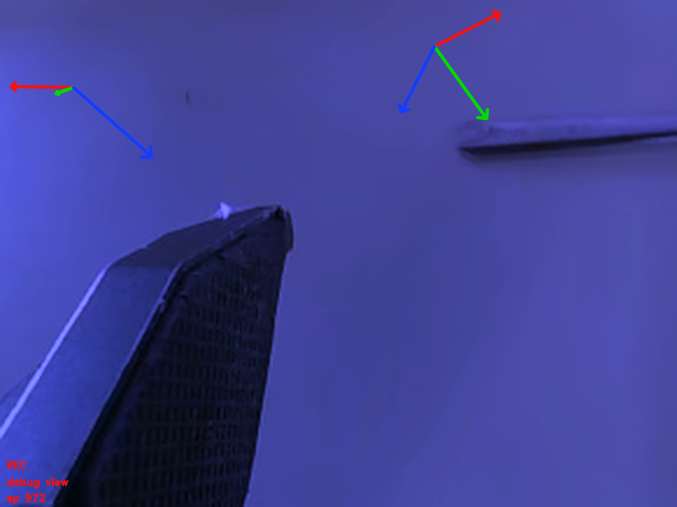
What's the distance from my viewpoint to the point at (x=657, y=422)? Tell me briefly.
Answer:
18.6 cm or so.
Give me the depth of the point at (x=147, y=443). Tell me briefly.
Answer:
The camera is 6.9 cm from the point at (x=147, y=443).
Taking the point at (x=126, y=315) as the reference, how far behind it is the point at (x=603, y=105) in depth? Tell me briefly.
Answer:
Looks like 16.5 cm.
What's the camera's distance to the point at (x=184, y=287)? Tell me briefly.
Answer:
Maybe 7.8 cm.
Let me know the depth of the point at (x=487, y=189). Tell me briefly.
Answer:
Roughly 23.1 cm from the viewpoint.
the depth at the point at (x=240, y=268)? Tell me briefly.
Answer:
The camera is 9.1 cm from the point at (x=240, y=268).
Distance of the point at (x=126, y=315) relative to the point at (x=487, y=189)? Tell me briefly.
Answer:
I'd say 16.7 cm.
